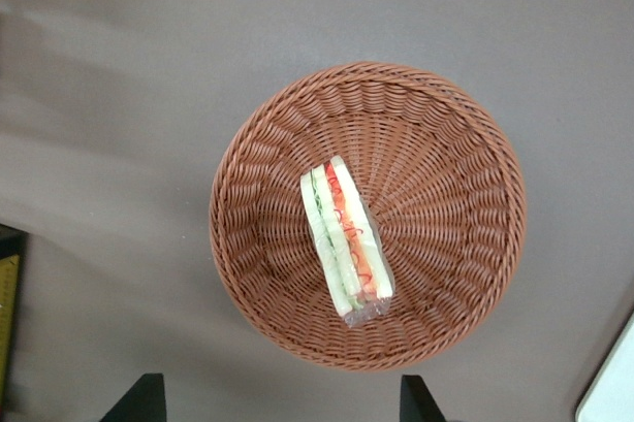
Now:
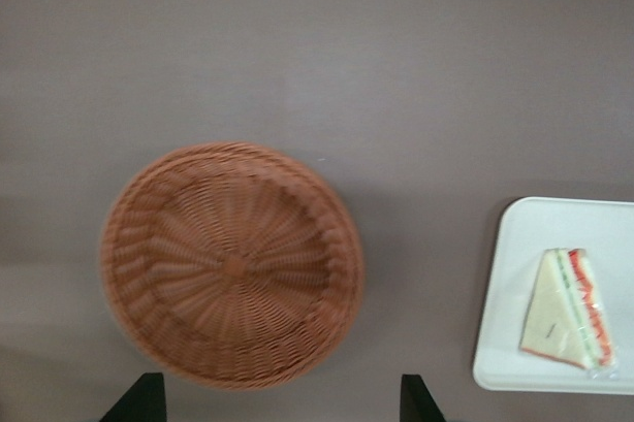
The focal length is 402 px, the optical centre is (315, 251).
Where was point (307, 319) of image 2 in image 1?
[419, 306]
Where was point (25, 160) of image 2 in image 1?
[157, 35]
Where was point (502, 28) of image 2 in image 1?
out of view
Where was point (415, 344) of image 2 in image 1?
[522, 367]
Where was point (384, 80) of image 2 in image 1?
[601, 54]
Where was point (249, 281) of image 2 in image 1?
hidden
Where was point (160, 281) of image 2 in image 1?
[267, 217]
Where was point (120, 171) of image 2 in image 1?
[261, 78]
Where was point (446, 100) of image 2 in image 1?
out of view
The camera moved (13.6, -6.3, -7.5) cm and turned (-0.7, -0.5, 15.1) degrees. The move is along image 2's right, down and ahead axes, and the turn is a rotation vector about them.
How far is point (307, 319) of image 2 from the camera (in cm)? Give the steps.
Same point in image 1: (419, 306)
Lens distortion: small
Corrected for the turn = (419, 306) rotated by (0.7, 0.5, -15.1) degrees = (433, 272)
Parallax in x = 433 - 307 = 126 px
Pixels from centre = 433 - 315 = 118 px
Depth = (focal length × move right - pixels from centre × move ahead) / parallax = (402 × 13.6 - 118 × (-7.5)) / 126 = (5467.2 - (-885)) / 126 = 6352.2 / 126 = 50.4 cm
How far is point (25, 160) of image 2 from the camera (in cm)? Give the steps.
Same point in image 1: (157, 35)
Lens distortion: small
Corrected for the turn = (157, 35) rotated by (0.7, 0.5, -15.1) degrees = (109, 78)
Parallax in x = 109 - 25 = 84 px
Pixels from centre = 109 - 315 = -206 px
Depth = (focal length × move right - pixels from centre × move ahead) / parallax = (402 × 13.6 - (-206) × (-7.5)) / 84 = (5467.2 - 1545) / 84 = 3922.2 / 84 = 46.7 cm
